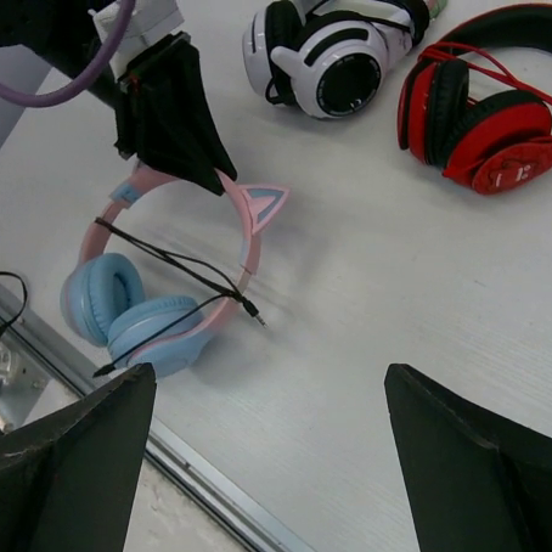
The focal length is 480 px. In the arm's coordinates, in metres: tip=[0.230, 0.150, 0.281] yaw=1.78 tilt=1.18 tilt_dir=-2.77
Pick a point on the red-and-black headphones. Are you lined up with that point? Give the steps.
Red-and-black headphones: at (506, 103)
Where the gripper would land if it went straight down: (400, 416)
Gap right in the picture ≈ 0.110 m
Gap up in the picture ≈ 0.222 m
Picture right, in the arm's axes = (cos(yaw), sin(yaw)) = (cos(1.78), sin(1.78)) = (-0.208, 0.978)
Picture up, in the arm's axes = (-sin(yaw), cos(yaw)) = (-0.978, -0.208)
Move = gap right * picture right + gap up * picture up = 0.110 * (-0.208, 0.978) + 0.222 * (-0.978, -0.208) = (-0.240, 0.061) m
Goal = tip + move = (0.230, 0.150) + (-0.240, 0.061) = (-0.010, 0.211) m
Length of the move = sqrt((-0.240)^2 + 0.061^2) = 0.248 m
Lined up (within 0.02 m)? 0.248 >= 0.02, so no
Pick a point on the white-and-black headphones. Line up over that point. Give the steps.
White-and-black headphones: at (336, 55)
Where the gripper would land if it went straight down: (400, 416)
Gap right in the picture ≈ -0.016 m
Gap up in the picture ≈ 0.310 m
Picture right, in the arm's axes = (cos(yaw), sin(yaw)) = (cos(1.78), sin(1.78)) = (-0.208, 0.978)
Picture up, in the arm's axes = (-sin(yaw), cos(yaw)) = (-0.978, -0.208)
Move = gap right * picture right + gap up * picture up = -0.016 * (-0.208, 0.978) + 0.310 * (-0.978, -0.208) = (-0.300, -0.080) m
Goal = tip + move = (0.230, 0.150) + (-0.300, -0.080) = (-0.070, 0.070) m
Length of the move = sqrt((-0.300)^2 + (-0.080)^2) = 0.310 m
Lined up before moving (within 0.02 m)? 0.310 >= 0.02, so no
